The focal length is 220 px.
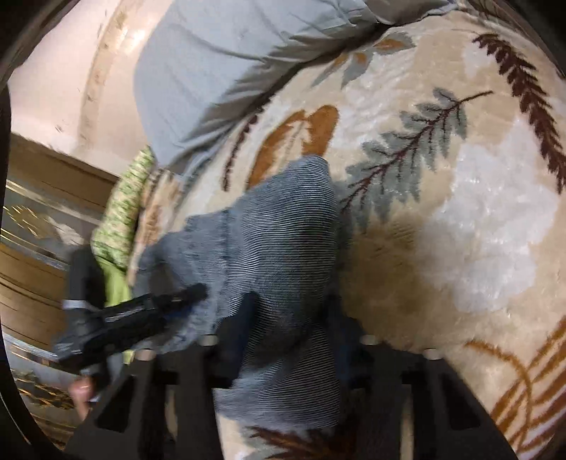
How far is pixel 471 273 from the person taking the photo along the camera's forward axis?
0.263 ft

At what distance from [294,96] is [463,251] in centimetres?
26.7

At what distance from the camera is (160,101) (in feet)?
1.028

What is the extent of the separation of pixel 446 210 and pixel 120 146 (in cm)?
128.9

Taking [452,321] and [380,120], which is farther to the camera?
[380,120]

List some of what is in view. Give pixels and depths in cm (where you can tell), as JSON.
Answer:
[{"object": "jeans", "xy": [279, 230], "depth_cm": 11.4}, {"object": "cream blanket", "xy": [478, 219]}, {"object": "green patterned cloth", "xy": [122, 212], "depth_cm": 57.8}]

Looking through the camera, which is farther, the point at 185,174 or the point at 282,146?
the point at 185,174

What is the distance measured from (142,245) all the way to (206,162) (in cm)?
37.2

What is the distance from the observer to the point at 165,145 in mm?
361

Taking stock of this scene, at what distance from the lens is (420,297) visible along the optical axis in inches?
3.86

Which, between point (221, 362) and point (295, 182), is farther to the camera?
point (295, 182)

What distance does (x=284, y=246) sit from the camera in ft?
0.365

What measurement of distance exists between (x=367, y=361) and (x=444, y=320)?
0.174 feet

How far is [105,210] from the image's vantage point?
2.788ft

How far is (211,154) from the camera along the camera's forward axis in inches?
14.64

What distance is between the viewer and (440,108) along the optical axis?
0.109 m

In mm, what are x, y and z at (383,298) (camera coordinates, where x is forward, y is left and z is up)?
(113, -56, -33)

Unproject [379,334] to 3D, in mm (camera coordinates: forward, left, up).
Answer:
(107, -53, -53)
